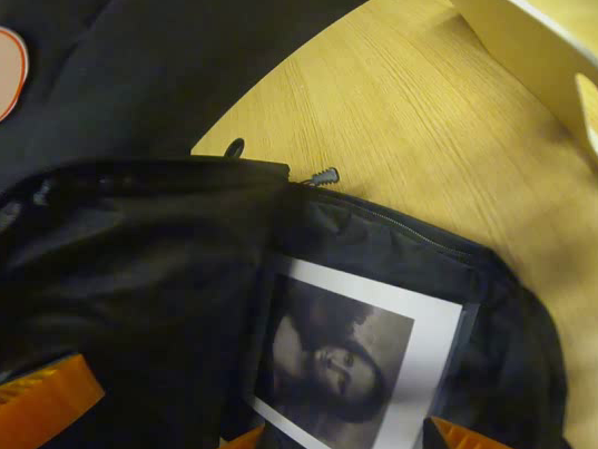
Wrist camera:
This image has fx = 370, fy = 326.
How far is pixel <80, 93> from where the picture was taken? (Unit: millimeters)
It's roughly 465 millimeters from the lens.

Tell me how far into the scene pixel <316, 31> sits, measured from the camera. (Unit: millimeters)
512 millimeters from the camera.

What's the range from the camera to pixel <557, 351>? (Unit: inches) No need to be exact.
Around 7 inches.

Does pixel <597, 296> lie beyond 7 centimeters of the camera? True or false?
true

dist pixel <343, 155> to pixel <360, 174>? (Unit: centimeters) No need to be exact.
roughly 4 centimeters

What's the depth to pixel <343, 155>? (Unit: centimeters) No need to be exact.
Roughly 37 centimeters.

